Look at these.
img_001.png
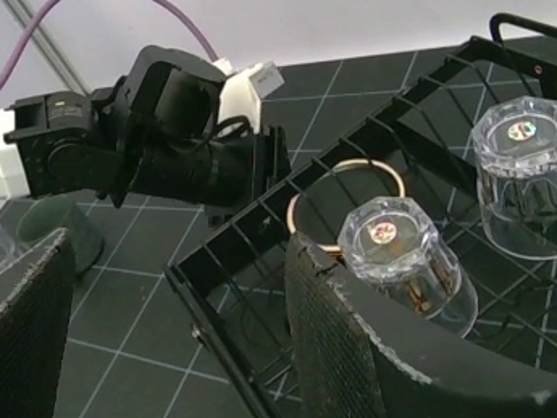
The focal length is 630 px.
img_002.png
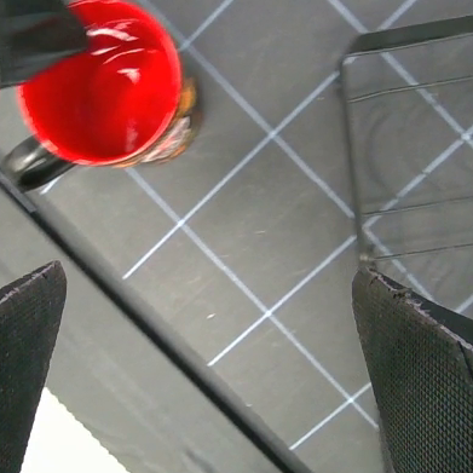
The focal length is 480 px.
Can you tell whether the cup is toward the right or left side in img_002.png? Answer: left
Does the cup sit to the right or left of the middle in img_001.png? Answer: right
